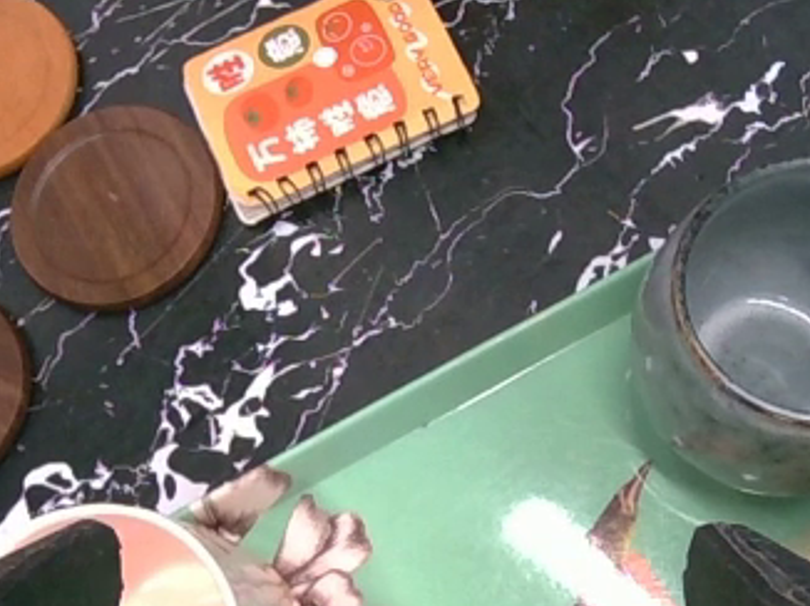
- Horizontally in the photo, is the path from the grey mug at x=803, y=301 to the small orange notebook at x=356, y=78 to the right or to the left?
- left
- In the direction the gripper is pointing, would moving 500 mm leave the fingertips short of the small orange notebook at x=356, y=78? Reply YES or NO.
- NO
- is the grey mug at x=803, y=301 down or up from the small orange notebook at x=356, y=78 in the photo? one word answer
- down
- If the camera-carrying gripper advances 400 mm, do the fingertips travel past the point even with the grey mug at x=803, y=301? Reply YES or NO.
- YES
